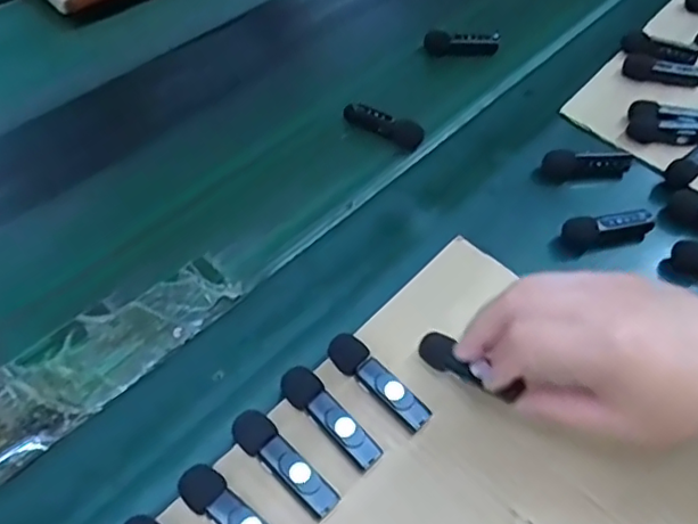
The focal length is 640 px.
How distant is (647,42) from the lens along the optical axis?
0.55 m

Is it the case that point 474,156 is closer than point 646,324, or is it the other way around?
point 646,324

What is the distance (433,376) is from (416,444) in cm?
4.0

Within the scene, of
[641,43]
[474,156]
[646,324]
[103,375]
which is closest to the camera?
[646,324]

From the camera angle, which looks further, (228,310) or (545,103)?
(545,103)

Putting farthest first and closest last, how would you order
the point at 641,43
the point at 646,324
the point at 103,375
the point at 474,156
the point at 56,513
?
the point at 641,43 → the point at 474,156 → the point at 103,375 → the point at 56,513 → the point at 646,324

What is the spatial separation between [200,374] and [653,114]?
38.4 cm

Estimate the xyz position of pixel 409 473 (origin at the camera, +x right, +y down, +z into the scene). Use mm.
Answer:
(31, 110, 331)

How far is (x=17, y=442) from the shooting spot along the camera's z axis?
341 millimetres

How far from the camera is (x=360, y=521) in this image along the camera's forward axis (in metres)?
0.32

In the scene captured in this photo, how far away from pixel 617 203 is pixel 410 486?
265mm

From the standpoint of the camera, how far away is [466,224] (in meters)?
0.43

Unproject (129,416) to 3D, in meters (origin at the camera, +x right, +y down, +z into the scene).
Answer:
(-0.119, 0.083, 0.349)

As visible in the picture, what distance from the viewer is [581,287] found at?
0.30 meters

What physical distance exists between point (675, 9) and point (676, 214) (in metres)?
0.28

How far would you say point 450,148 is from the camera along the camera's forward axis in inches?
19.16

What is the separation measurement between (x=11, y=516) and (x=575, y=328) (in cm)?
28.3

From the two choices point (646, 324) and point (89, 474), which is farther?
point (89, 474)

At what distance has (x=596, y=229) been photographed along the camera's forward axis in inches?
16.50

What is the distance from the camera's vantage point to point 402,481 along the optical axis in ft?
1.08

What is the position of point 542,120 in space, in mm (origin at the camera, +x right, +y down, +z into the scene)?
(154, -112, 503)

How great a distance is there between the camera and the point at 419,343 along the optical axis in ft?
1.21

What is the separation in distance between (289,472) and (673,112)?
0.39m
